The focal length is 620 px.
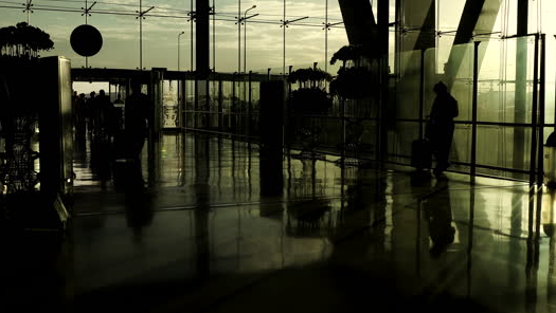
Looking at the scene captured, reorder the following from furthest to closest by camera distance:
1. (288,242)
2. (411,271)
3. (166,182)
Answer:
(166,182)
(288,242)
(411,271)

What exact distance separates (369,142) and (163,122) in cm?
1071

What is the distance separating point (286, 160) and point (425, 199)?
5713mm

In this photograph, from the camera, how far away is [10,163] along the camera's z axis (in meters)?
8.33

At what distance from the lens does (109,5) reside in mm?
17989

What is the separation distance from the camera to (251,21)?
1967 centimetres

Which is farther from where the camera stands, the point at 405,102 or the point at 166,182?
the point at 405,102

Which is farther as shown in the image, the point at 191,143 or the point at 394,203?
the point at 191,143

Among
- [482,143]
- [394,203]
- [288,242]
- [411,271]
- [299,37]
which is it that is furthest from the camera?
[299,37]

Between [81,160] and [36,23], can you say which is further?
[36,23]

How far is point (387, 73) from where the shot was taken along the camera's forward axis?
43.0ft

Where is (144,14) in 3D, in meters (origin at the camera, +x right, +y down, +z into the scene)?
(-4.04, -4.31, 18.48)

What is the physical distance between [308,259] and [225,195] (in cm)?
342

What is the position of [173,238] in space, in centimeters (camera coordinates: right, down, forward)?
(-88, 69, 519)

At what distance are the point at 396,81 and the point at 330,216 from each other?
7.03 metres

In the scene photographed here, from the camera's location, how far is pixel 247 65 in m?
20.0

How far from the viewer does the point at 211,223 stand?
5861mm

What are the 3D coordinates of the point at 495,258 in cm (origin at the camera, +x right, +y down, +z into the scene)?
(160, 75, 461)

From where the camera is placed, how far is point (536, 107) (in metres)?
9.30

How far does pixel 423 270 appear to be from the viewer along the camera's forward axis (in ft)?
13.9

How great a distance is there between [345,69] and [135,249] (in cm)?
877

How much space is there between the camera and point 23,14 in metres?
16.8

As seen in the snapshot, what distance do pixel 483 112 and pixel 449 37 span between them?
363 inches
